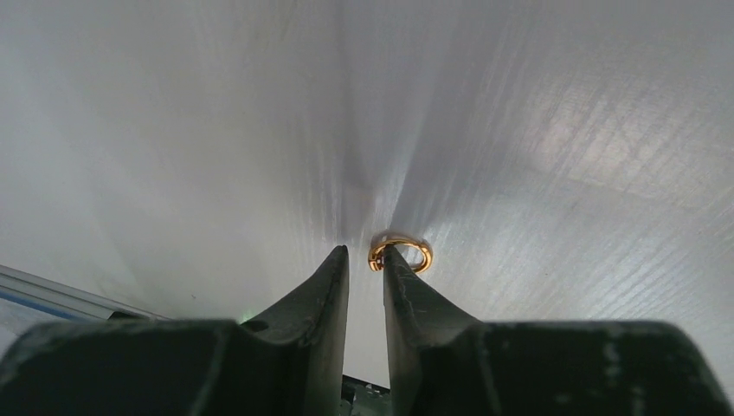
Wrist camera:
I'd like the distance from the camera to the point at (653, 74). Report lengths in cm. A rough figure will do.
9
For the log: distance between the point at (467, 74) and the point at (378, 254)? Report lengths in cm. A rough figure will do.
8
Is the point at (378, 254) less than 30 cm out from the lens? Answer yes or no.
Yes.
